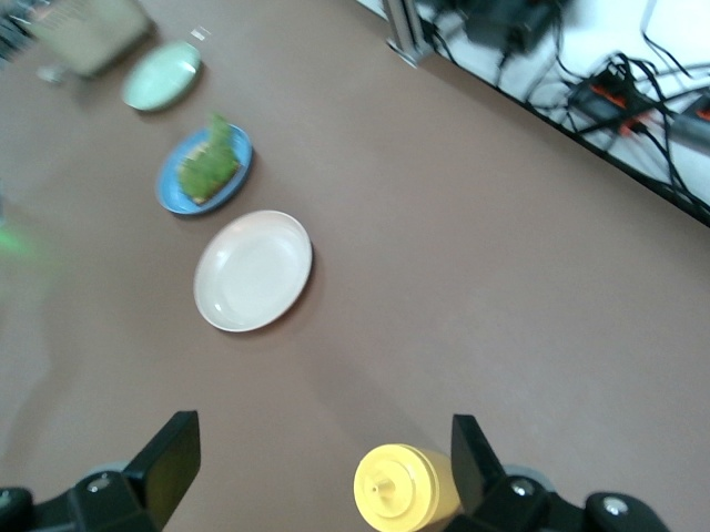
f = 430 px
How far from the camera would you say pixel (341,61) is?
It's roughly 81.3cm from the lens.
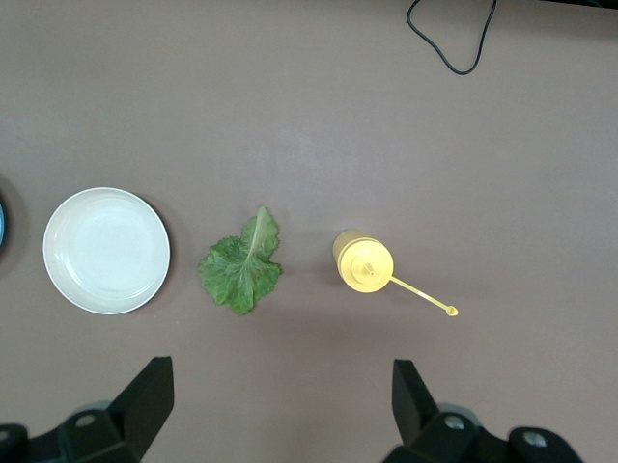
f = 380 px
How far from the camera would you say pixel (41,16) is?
It's roughly 57.5cm from the lens.
